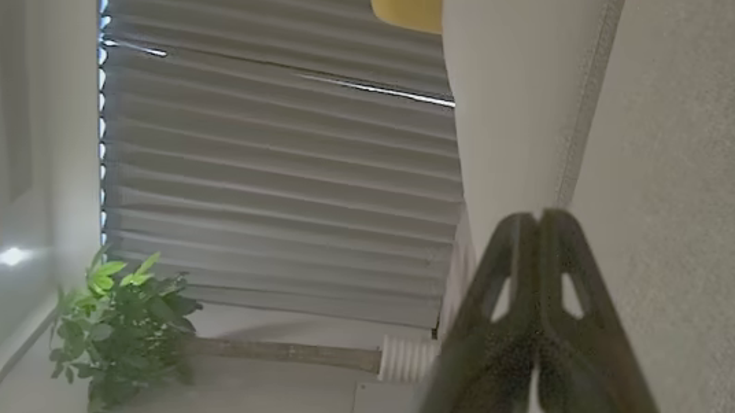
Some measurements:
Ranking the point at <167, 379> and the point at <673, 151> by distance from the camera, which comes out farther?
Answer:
The point at <167, 379>.
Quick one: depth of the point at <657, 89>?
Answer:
0.28 metres.
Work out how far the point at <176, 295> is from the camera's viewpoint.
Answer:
3.80 metres.
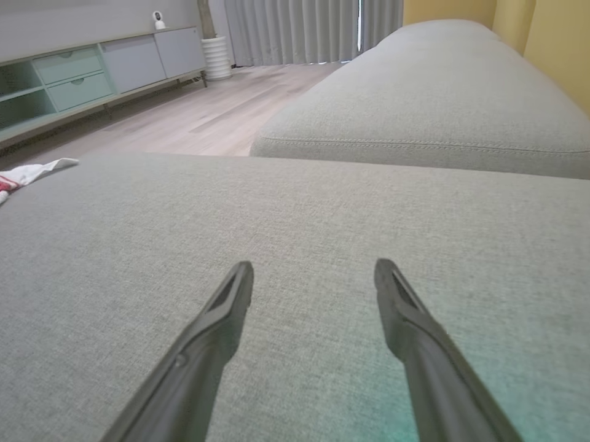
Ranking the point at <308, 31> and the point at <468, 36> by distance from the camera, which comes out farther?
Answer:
The point at <308, 31>.
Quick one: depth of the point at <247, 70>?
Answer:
3.65 metres.
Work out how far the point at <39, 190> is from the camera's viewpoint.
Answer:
0.34 metres.
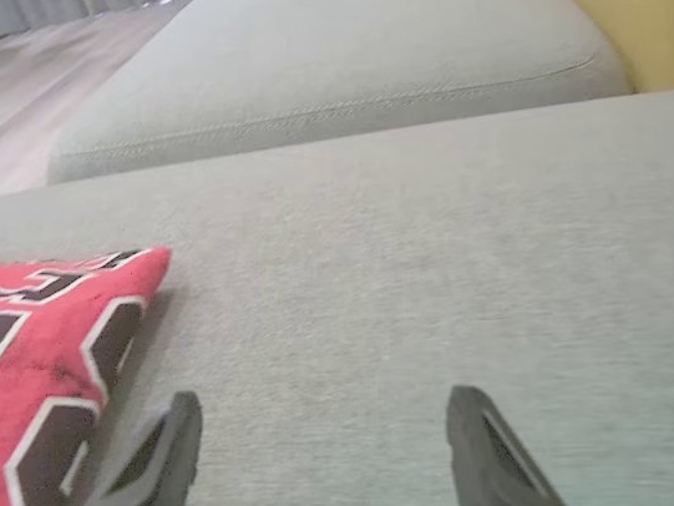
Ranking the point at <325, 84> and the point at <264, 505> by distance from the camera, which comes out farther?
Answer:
The point at <325, 84>.
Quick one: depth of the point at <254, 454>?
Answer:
0.16 metres.
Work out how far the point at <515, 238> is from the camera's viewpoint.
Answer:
0.23 metres.
